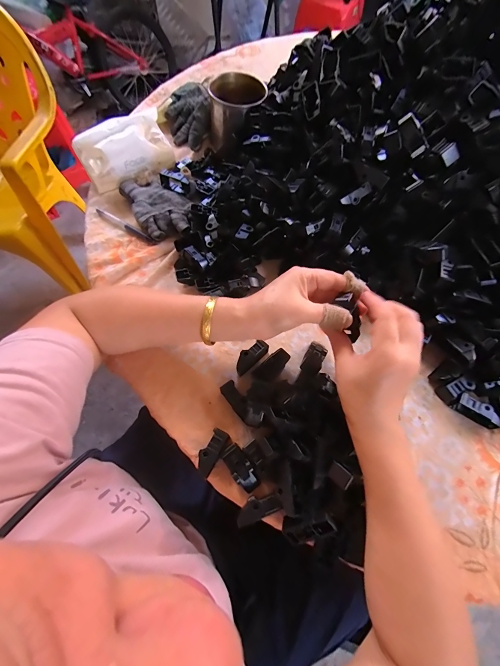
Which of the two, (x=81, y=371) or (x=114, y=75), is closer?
(x=81, y=371)

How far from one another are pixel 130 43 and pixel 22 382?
2352 millimetres

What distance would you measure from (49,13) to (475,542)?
2.571 m

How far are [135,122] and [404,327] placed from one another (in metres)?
0.506

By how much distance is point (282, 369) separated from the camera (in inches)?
13.93

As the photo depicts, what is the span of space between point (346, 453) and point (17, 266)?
5.094 ft

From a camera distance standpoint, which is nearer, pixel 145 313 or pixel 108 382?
pixel 145 313

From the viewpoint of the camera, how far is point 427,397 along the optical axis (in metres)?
0.350

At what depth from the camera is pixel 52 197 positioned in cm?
104.5

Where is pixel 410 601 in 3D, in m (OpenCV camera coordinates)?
(0.134, 0.226, 0.241)

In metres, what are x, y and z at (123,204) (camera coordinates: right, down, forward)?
(-0.209, -0.211, 0.472)

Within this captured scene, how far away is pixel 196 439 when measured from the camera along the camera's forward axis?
1.072 ft

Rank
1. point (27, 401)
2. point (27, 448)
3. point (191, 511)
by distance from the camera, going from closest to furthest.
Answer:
point (27, 448), point (27, 401), point (191, 511)

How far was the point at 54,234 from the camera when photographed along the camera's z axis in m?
0.996

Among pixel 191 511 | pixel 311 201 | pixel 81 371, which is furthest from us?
pixel 191 511

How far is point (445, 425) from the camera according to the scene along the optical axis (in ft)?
1.106

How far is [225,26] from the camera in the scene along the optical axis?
1942 millimetres

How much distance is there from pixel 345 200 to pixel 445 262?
0.475ft

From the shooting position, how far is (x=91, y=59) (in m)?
1.686

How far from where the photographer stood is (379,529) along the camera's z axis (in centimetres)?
26.6

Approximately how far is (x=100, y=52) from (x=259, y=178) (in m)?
2.127

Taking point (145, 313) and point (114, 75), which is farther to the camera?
point (114, 75)

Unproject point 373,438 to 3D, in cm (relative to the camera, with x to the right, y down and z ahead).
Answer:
(11.2, 9.5, 26.0)
